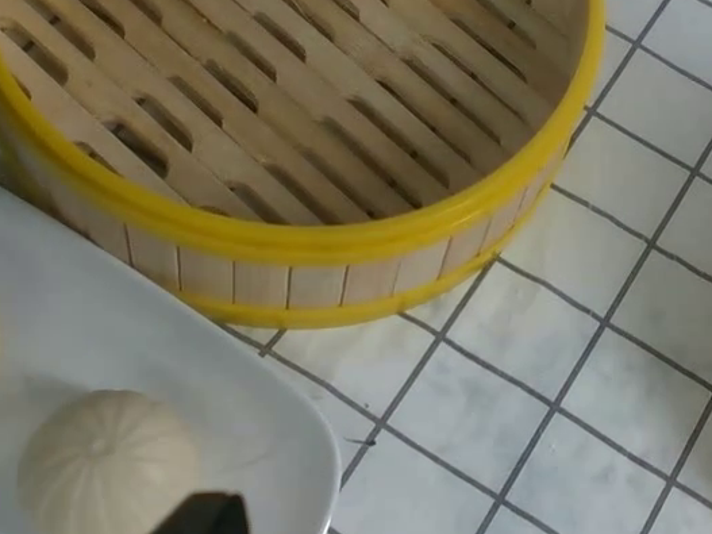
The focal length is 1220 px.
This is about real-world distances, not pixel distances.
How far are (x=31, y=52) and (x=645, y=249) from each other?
236 mm

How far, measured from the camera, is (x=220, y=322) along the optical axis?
434mm

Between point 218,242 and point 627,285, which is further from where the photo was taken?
point 627,285

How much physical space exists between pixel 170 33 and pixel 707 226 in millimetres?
215

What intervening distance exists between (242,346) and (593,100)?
0.593ft

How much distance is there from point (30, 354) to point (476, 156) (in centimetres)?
16.8

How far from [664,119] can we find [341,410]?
0.180m

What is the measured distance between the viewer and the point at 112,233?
406mm

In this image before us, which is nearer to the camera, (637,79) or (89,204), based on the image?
(89,204)

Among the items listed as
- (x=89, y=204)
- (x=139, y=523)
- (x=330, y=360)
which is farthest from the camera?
(x=330, y=360)

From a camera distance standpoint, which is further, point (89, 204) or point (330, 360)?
point (330, 360)

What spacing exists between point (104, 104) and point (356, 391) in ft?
0.440

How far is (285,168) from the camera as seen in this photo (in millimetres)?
434

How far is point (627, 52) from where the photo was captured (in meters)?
0.498

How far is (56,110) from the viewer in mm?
436

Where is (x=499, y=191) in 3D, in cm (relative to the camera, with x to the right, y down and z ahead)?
(4.7, -2.5, 39.6)

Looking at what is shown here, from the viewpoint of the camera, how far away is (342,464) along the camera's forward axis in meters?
0.413

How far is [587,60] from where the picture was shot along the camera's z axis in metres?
0.420

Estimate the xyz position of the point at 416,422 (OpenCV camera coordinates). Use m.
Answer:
(0.021, 0.054, 0.422)

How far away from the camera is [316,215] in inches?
17.03

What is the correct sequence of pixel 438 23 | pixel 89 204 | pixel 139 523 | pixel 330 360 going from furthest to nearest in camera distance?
pixel 438 23, pixel 330 360, pixel 89 204, pixel 139 523

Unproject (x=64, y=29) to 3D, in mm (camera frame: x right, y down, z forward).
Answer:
(-106, -87, 458)

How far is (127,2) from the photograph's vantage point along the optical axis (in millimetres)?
460
